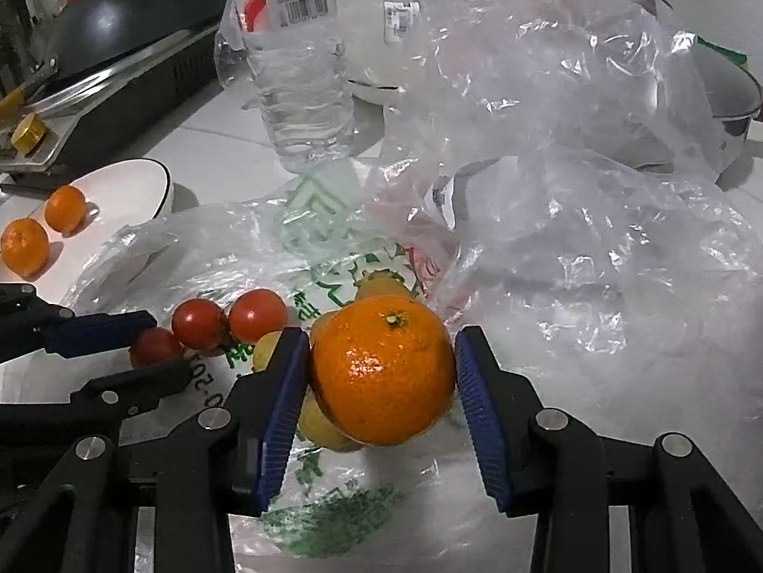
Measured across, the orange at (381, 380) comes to 4 centimeters.
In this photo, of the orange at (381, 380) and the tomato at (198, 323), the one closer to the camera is the orange.
